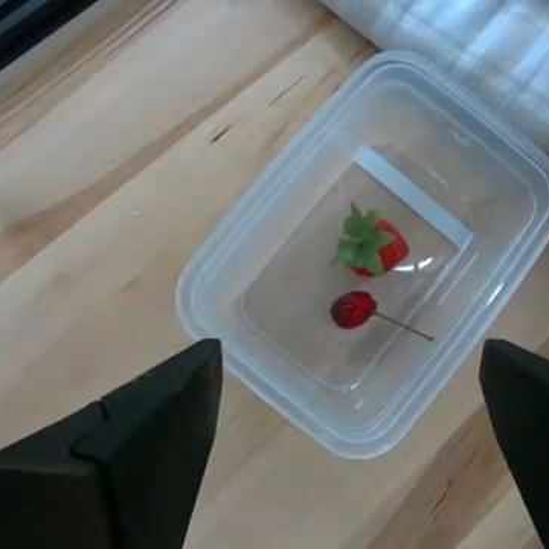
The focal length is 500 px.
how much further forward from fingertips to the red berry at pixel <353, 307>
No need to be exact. Approximately 15 cm
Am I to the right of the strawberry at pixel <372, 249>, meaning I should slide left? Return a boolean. False
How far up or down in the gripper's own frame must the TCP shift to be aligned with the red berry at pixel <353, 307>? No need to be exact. Down 5 cm
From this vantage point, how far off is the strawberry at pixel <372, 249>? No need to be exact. Approximately 24 cm
